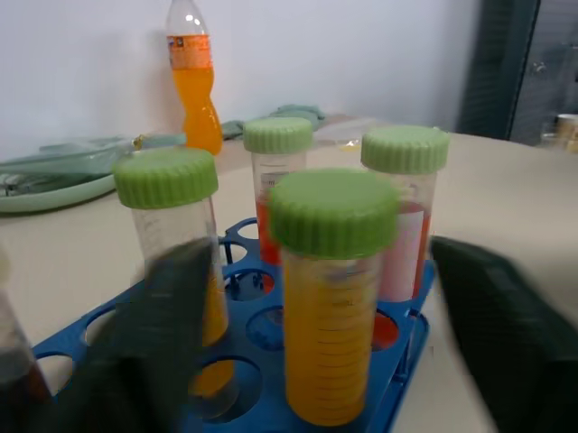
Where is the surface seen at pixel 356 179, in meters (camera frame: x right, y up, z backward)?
(0.019, 0.011, -0.100)

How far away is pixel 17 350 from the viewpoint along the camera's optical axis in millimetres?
94

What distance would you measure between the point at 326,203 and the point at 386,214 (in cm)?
1.5

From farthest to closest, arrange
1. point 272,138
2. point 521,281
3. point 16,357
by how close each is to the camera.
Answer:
point 272,138, point 16,357, point 521,281

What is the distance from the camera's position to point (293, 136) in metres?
0.171

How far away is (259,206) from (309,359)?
104 mm

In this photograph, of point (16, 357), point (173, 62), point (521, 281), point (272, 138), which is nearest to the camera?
point (521, 281)

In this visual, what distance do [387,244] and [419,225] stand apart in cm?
6.3

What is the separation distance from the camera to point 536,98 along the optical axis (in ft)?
3.557

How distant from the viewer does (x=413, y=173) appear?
0.454 feet

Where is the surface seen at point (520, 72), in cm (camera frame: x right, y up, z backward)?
(67.8, 42.7, -102.8)

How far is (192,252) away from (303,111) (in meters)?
0.785

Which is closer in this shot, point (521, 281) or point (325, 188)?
point (521, 281)

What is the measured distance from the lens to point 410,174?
139 mm

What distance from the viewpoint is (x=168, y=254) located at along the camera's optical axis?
0.092 metres

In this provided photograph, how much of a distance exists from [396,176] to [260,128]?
70 mm

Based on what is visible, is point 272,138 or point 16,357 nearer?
point 16,357

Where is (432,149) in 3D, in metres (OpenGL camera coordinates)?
(0.054, 0.026, -0.135)

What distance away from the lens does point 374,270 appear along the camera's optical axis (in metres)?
0.093

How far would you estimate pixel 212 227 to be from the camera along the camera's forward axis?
120mm

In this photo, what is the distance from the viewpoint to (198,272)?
92 millimetres

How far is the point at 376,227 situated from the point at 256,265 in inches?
4.72

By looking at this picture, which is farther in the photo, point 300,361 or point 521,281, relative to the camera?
point 300,361
